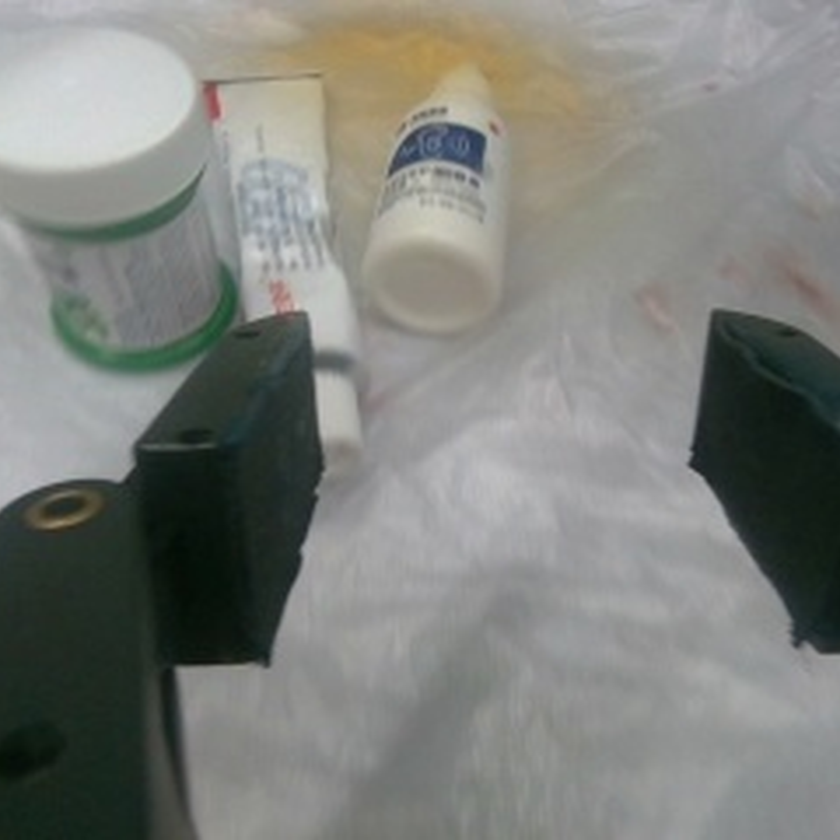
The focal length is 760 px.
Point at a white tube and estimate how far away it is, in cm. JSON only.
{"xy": [285, 211], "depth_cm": 17.6}
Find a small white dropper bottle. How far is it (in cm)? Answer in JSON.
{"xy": [435, 211], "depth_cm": 16.2}
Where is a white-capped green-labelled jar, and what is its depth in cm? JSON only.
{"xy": [96, 194], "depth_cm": 12.5}
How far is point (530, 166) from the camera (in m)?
0.213
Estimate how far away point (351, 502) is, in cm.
15.2
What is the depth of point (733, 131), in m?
0.231
